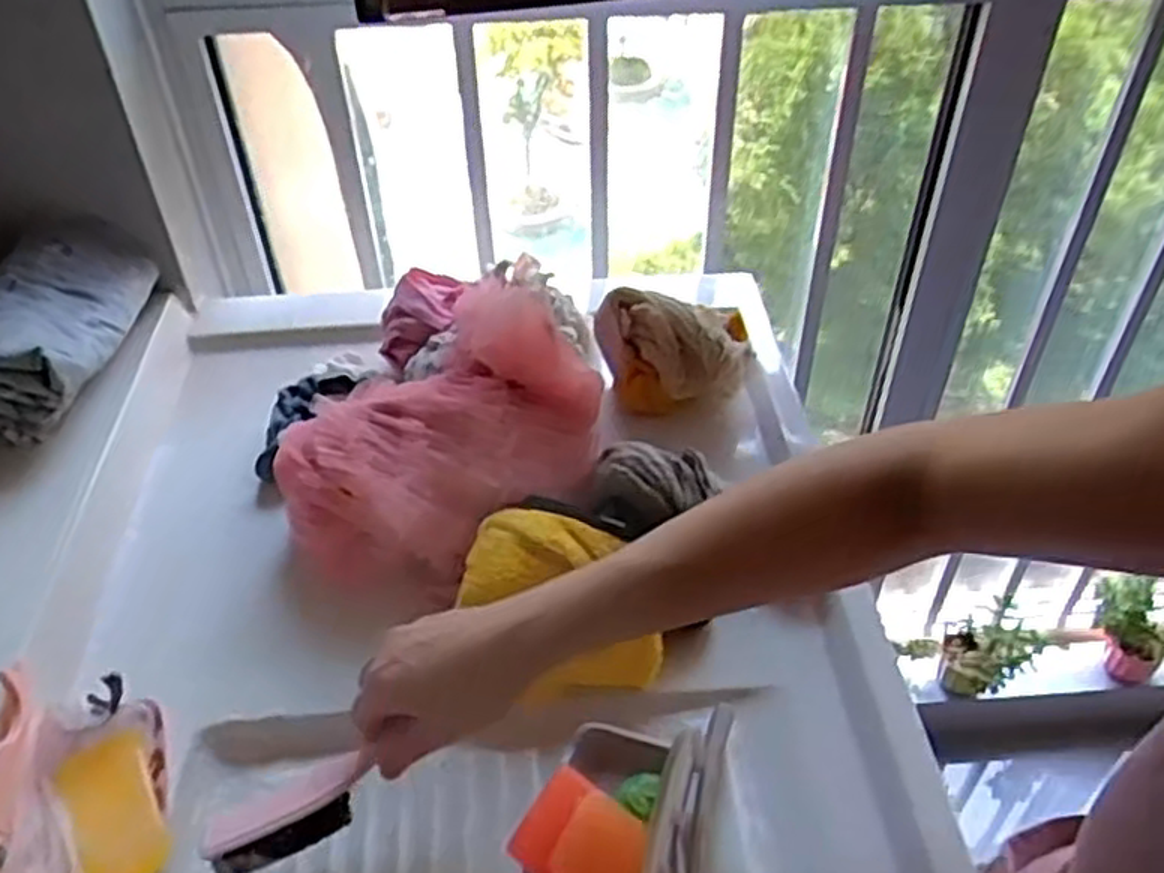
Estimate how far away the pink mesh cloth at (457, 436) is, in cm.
71.1
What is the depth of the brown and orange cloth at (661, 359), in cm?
79.9
